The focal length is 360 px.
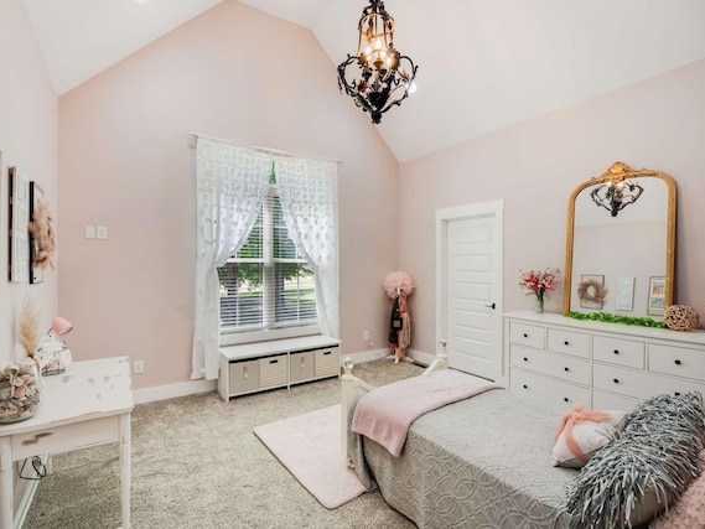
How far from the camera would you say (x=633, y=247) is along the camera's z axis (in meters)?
3.08

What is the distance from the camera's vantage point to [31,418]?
4.58ft

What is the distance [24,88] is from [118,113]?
1.41 metres

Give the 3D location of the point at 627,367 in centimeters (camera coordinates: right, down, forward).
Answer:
(203, 76, 274)

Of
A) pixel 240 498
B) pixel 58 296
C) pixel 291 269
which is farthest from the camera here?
pixel 291 269

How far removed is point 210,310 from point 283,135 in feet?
7.07

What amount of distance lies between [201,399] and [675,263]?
426 centimetres

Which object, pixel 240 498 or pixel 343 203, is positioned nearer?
pixel 240 498

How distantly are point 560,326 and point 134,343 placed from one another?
3845 millimetres

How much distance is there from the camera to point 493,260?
4.15m

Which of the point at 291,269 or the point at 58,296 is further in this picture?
the point at 291,269

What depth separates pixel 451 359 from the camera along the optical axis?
468cm

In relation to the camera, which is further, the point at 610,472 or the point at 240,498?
the point at 240,498

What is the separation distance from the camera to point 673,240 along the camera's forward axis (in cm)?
284

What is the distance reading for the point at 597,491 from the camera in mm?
1087

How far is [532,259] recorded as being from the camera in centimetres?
380

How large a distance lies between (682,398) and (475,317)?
9.67ft

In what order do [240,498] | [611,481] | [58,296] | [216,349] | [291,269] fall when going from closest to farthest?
[611,481]
[240,498]
[58,296]
[216,349]
[291,269]

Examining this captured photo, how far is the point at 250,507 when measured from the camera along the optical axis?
1994mm

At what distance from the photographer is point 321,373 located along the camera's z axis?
4.08 meters

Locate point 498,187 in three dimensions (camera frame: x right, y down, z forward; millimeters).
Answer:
(1624, -860, 4068)

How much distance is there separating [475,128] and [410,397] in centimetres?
332

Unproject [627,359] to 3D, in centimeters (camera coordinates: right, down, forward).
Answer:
(203, 71, 274)
